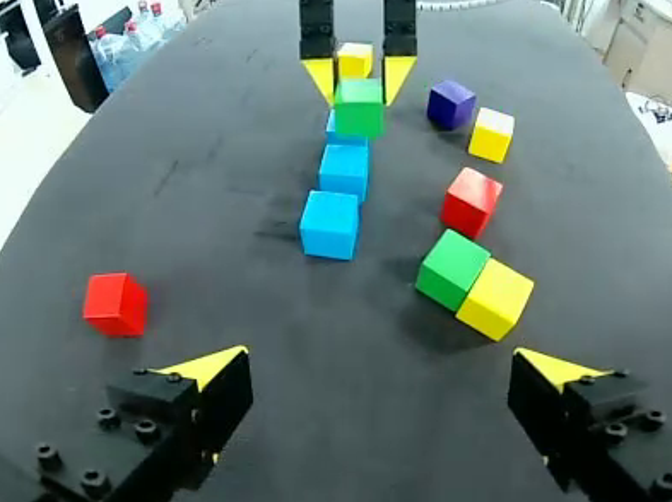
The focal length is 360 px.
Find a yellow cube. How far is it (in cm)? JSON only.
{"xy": [496, 299], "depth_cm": 18.3}
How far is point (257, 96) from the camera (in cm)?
33.8
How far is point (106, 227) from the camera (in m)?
0.230
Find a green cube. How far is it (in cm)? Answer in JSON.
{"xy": [455, 262], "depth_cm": 19.6}
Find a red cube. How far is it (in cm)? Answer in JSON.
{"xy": [474, 193], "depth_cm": 22.7}
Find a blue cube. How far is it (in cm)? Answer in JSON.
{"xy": [330, 215], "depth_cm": 21.1}
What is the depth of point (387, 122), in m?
0.316
